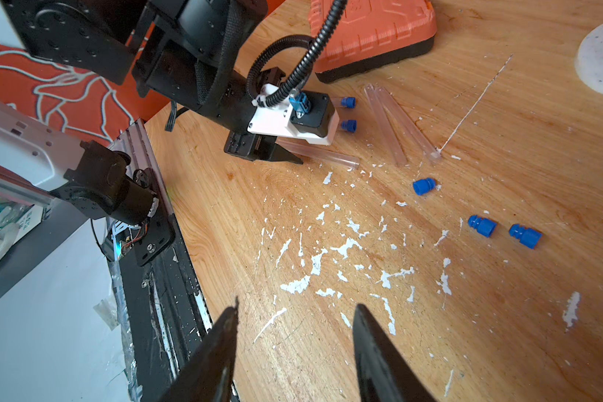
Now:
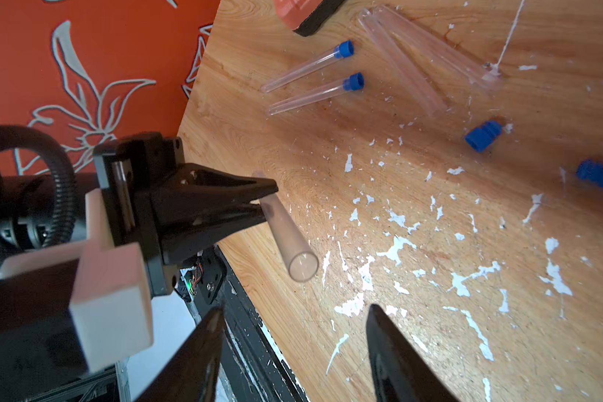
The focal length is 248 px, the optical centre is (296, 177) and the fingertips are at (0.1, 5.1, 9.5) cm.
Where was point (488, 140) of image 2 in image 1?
[425, 190]
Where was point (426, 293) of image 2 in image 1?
[360, 282]
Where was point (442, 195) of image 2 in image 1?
[388, 217]
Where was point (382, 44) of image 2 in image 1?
[375, 110]
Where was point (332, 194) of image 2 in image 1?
[306, 197]
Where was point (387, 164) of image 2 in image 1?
[356, 187]
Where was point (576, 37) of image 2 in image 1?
[482, 151]
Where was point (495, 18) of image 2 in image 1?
[445, 124]
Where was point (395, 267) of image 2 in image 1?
[342, 260]
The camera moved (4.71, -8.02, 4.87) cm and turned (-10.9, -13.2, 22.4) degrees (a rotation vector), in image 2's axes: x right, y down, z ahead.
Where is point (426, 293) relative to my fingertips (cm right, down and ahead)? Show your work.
Match in image 1: (360, 282)
Lens distortion: small
Corrected for the turn = (360, 282) rotated by (10.9, 13.2, -22.4) degrees = (449, 194)
Parallax in y = 194 - 293 = -99 px
Pixels from centre = 194 - 177 = 17 px
Depth = (focal length * move down - pixels from centre * move ahead) / parallax = (248 * (-8.02) - 17 * 4.87) / (-99) = (-1988.96 - 82.79) / (-99) = -2071.75 / (-99) = 20.9 cm
Right of the camera ≈ 11.0 cm
Down from the camera ≈ 9.1 cm
Offset = (right, down, depth) - fingertips = (11.0, 9.1, 20.9) - (0.1, 5.1, 9.5) = (10.9, 4.0, 11.4) cm
Between the fingers? no
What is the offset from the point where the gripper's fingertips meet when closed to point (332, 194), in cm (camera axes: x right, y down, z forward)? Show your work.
Match in image 1: (306, 197)
Lens distortion: small
Corrected for the turn = (306, 197) rotated by (10.9, 13.2, -22.4) degrees = (362, 133)
Parallax in y = 133 - 194 = -61 px
Pixels from centre = 133 - 177 = -44 px
Depth = (focal length * move down - pixels from centre * move ahead) / parallax = (248 * (-8.02) - (-44) * 4.87) / (-61) = (-1988.96 - (-214.28)) / (-61) = -1774.68 / (-61) = 29.1 cm
Right of the camera = (x - centre x) * depth / focal length = (332 - 296) * 29.1 / 248 = 4.2 cm
Down from the camera = (y - centre y) * depth / focal length = (194 - 177) * 29.1 / 248 = 2.0 cm
Offset = (right, down, depth) - fingertips = (4.2, 2.0, 29.1) - (0.1, 5.1, 9.5) = (4.1, -3.1, 19.6) cm
Between the fingers? no
